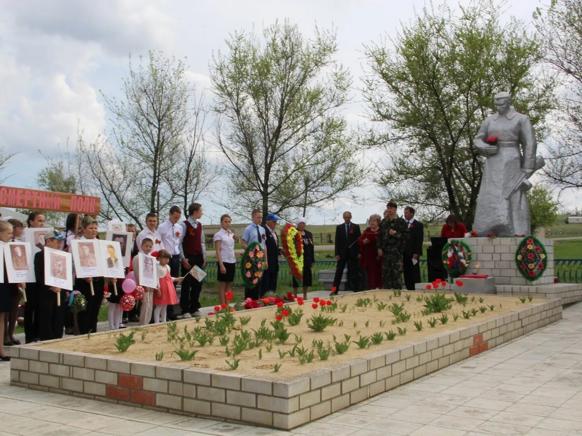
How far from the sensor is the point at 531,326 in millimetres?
8445

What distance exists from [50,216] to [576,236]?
47075 millimetres

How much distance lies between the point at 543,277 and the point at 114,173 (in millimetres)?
13984

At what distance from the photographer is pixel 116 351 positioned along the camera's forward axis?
5531mm

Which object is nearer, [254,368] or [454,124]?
[254,368]

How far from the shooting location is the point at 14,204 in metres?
7.81

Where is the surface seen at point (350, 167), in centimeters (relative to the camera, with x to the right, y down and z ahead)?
(197, -168, 2029)

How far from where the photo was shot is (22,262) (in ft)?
22.2

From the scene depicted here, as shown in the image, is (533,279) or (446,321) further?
(533,279)

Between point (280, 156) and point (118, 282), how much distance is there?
12.7 m

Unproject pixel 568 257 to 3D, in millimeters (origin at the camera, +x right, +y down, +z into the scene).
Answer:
(12874, 1835, 28329)

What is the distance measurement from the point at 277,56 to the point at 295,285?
412 inches

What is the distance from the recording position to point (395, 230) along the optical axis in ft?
39.1

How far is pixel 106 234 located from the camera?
8475mm

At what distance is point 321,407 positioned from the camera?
4347 mm

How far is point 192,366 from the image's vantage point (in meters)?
4.70

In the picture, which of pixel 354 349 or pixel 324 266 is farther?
pixel 324 266

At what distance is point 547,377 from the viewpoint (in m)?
5.56

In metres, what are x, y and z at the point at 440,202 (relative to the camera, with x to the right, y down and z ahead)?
(5.06, -0.52, 20.66)

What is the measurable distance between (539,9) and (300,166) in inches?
330

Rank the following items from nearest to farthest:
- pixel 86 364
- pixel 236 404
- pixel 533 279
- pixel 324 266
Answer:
pixel 236 404 → pixel 86 364 → pixel 533 279 → pixel 324 266

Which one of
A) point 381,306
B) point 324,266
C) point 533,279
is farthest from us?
point 324,266

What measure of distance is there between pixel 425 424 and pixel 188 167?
53.8 feet
